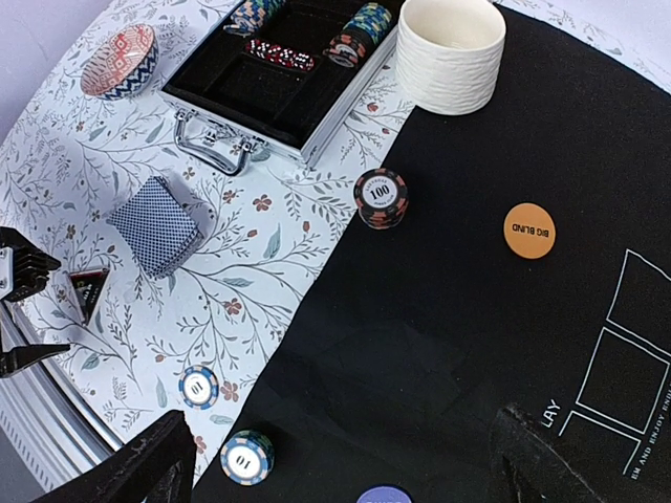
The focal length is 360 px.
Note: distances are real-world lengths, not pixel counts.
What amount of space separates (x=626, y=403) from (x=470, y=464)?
154mm

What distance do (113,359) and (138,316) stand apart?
5.6cm

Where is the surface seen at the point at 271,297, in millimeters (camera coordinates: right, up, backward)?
(-55, -40, -295)

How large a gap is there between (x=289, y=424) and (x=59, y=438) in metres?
0.30

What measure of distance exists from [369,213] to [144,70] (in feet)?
1.04

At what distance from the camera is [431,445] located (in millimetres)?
244

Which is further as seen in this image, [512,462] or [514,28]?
[514,28]

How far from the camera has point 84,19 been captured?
49.4 cm

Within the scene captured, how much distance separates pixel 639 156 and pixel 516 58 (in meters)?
0.17

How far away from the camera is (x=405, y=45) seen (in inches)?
10.37

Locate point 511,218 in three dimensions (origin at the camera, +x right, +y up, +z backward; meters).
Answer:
(0.147, 0.026, -0.278)

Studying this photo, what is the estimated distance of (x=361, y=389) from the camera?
0.26 m

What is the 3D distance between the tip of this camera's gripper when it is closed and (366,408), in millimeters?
181

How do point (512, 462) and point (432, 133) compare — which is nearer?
point (512, 462)

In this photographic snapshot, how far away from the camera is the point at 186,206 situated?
1.077 feet

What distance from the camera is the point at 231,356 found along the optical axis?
0.29 meters

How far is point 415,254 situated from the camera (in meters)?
0.28

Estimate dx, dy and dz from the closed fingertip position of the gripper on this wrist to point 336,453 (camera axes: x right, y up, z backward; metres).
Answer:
(-0.002, -0.109, -0.159)

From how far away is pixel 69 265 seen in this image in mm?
337

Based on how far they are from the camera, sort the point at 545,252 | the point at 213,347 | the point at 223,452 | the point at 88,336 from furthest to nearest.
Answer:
the point at 88,336, the point at 213,347, the point at 545,252, the point at 223,452

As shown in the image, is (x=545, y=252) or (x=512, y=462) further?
(x=545, y=252)

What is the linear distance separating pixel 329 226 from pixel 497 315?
6.18 inches

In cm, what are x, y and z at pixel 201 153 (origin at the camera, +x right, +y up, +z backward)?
(-13.4, 9.6, -33.0)

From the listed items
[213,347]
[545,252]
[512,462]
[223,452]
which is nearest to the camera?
[512,462]

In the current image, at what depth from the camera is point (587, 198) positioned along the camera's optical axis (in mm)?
273

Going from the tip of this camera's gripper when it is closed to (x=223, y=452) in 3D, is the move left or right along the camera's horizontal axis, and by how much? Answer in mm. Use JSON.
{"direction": "left", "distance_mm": 89}

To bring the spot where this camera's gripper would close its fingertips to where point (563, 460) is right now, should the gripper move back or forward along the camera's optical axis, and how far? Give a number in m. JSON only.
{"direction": "back", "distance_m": 0.036}
